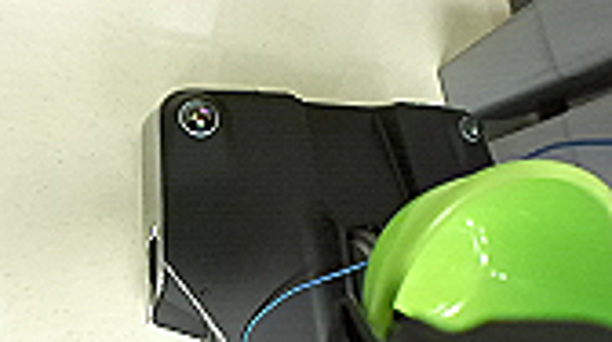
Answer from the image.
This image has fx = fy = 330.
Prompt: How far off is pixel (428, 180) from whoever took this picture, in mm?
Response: 607 millimetres.

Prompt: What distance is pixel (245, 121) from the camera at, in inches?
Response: 19.9 inches.

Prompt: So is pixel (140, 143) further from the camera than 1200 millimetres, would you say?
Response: No.

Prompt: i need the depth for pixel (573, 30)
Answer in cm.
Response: 80.8 centimetres.

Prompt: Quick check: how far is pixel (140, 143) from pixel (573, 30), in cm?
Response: 105.3 centimetres.

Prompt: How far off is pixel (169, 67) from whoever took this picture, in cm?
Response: 77.4 centimetres.

